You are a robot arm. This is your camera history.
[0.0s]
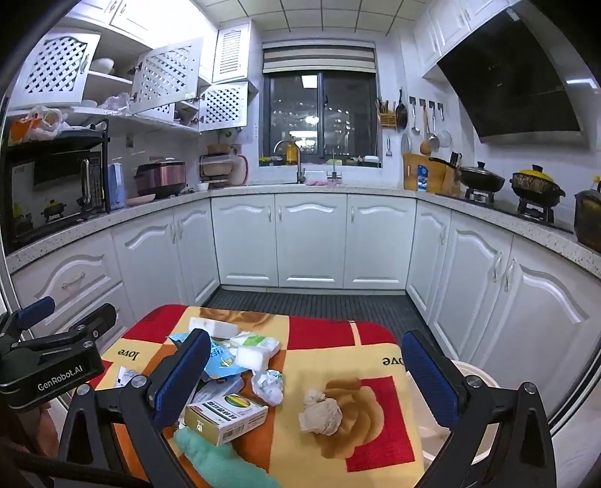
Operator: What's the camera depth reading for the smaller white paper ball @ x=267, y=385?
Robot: About 29.6 cm
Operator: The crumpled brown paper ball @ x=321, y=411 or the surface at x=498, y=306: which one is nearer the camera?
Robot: The crumpled brown paper ball @ x=321, y=411
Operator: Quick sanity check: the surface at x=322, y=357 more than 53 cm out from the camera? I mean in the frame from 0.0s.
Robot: No
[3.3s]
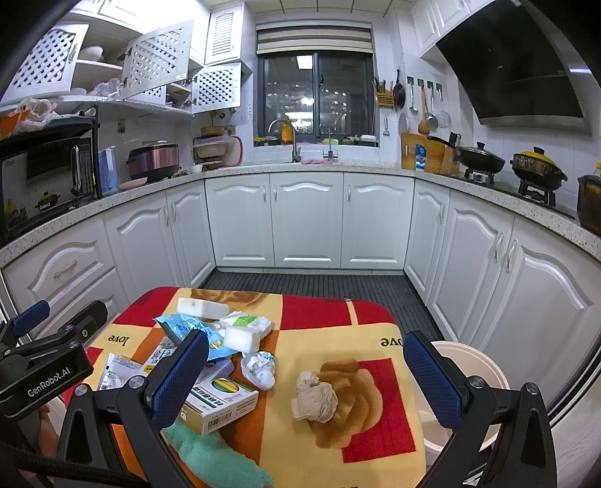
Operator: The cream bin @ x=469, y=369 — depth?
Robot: About 37.9 cm
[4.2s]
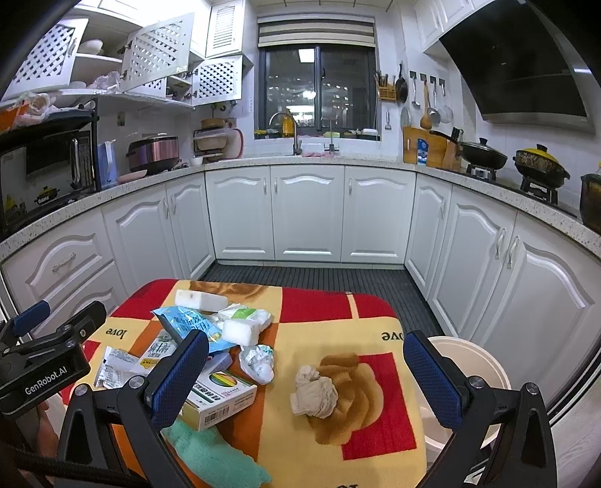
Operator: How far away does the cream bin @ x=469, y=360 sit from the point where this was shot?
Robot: About 38.1 cm
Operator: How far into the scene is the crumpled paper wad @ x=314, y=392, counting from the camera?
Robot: About 22.6 cm
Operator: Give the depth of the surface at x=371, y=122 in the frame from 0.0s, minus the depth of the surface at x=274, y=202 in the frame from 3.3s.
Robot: 34.9 cm
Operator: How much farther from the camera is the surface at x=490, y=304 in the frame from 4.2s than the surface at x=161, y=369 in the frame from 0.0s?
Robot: 53.6 cm
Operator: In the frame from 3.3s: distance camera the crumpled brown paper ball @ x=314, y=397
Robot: About 23.0 cm
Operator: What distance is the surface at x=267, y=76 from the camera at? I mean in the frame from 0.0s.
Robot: About 166.4 cm
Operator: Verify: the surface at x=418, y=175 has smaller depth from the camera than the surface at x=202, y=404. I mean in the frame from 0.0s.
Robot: No
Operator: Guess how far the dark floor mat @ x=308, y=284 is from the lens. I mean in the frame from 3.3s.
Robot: About 152.8 cm
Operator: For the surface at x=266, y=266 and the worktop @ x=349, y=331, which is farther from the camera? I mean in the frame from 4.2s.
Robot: The surface at x=266, y=266
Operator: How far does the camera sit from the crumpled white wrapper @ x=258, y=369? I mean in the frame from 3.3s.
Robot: About 28.4 cm
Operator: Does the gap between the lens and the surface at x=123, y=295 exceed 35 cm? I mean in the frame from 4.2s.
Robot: Yes
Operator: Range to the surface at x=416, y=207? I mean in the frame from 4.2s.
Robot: About 129.6 cm
